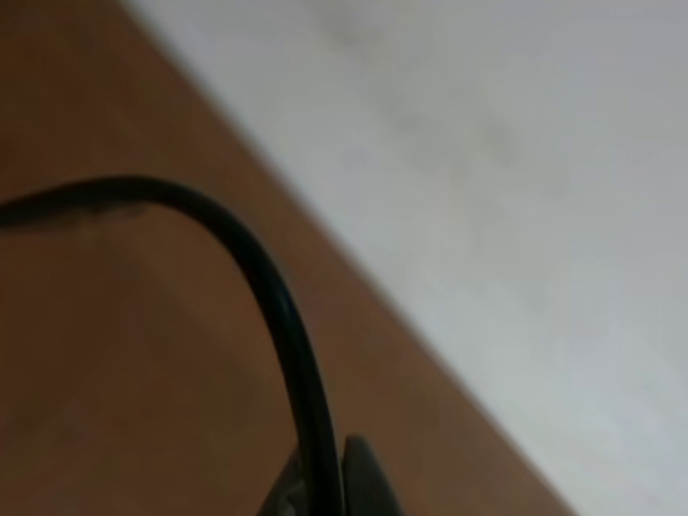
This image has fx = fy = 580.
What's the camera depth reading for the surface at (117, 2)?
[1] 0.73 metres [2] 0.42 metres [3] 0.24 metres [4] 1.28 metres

[2]

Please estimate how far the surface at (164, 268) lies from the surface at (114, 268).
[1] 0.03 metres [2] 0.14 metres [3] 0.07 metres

[1]

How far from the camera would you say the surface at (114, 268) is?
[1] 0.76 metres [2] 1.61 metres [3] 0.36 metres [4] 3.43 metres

[3]

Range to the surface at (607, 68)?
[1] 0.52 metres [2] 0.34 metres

[2]

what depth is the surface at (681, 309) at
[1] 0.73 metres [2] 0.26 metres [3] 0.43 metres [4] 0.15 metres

[3]

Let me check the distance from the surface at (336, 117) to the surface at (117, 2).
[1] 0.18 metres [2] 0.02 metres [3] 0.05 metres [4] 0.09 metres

[1]

